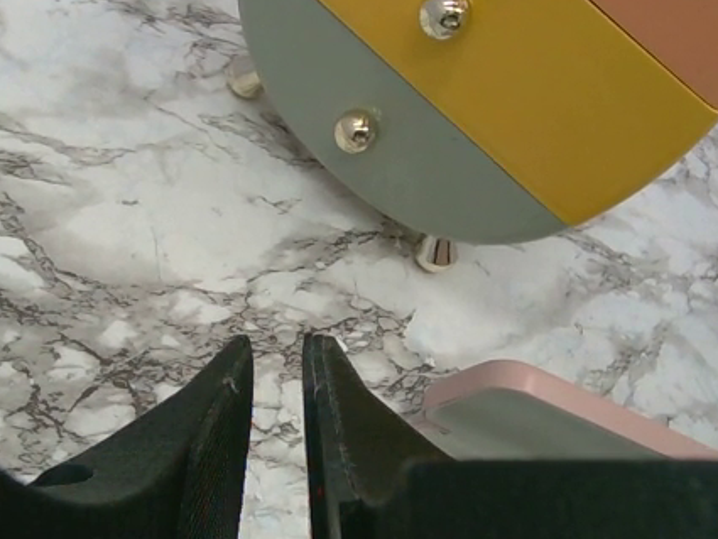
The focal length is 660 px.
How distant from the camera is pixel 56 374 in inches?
10.27

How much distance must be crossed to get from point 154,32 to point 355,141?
15.2 centimetres

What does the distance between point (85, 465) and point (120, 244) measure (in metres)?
0.247

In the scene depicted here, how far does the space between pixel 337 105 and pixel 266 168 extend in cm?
6.0

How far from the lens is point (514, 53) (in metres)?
0.288

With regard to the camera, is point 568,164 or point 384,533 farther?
point 568,164

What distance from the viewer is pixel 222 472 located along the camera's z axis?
0.315 feet

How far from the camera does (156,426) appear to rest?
9.0 cm

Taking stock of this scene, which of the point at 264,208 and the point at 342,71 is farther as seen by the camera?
the point at 264,208

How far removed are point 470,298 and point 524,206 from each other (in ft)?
0.304

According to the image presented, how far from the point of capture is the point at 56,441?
0.248 metres

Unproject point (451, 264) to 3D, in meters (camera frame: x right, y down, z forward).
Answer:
(0.054, -0.003, 0.394)

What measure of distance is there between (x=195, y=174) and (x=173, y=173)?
0.012 m

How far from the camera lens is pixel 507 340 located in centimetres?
40.4

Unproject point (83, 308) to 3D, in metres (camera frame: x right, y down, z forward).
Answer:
(-0.120, 0.017, 0.281)

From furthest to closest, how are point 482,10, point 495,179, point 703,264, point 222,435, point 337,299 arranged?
point 703,264 > point 337,299 > point 495,179 > point 482,10 > point 222,435

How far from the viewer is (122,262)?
30.1cm

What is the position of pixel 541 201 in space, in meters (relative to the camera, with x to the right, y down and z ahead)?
(0.086, -0.032, 0.322)

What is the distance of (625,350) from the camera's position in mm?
455

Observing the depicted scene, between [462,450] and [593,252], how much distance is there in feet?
0.767

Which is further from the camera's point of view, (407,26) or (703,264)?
(703,264)

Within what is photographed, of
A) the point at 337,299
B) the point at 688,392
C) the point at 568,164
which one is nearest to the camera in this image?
the point at 568,164

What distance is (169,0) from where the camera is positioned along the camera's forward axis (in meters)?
0.410
